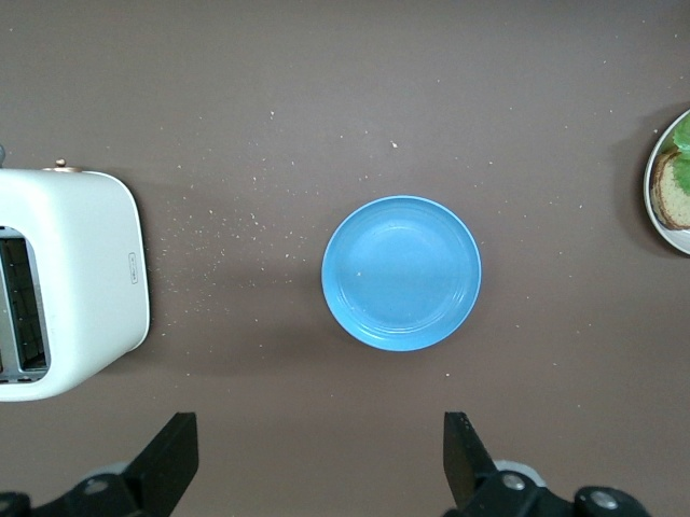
Figure out the distance from the fingertips to the blue plate at (401, 269).
384 mm
Figure out the distance from the fingertips to the toaster at (76, 312).
340 mm
